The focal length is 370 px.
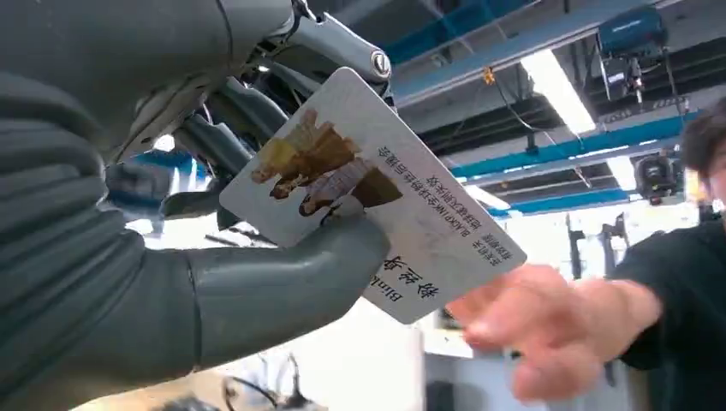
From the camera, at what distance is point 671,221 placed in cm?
157.8

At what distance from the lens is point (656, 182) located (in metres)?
1.716
